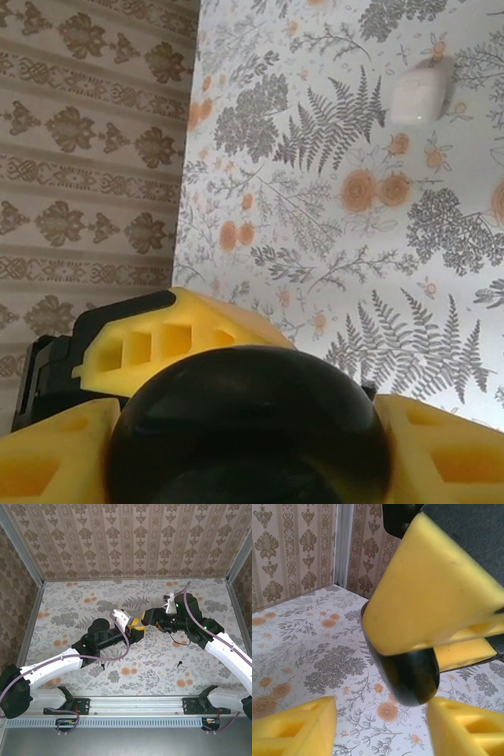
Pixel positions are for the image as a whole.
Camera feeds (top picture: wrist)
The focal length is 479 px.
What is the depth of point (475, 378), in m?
0.336
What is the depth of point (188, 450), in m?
0.071
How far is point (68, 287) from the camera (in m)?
0.723
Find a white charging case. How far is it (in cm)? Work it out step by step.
Location: (421, 90)
Opposite edges: (418, 68), (418, 124)
Size in the image = 124 − 68 = 56 px
Physical size ≈ 4.3 cm
Depth = focal length × physical size ÷ size in the image = 479 × 4.3 ÷ 56 = 36.8 cm
